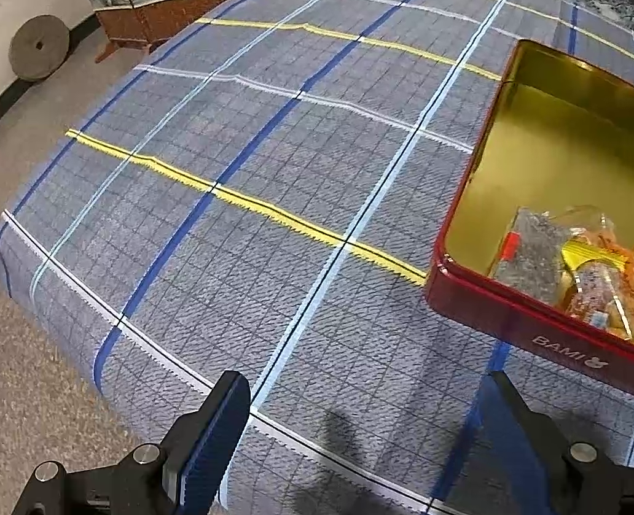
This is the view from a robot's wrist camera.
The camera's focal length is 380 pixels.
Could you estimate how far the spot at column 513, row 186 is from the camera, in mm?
Maybe 226 mm.

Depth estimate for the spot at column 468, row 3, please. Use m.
Maybe 0.371 m.

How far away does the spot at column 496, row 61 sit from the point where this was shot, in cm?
30.0 cm.

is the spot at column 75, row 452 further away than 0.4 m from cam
Yes

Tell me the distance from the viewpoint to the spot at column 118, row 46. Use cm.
It's roughly 176.2 cm from the lens.

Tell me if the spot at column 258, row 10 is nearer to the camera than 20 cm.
No

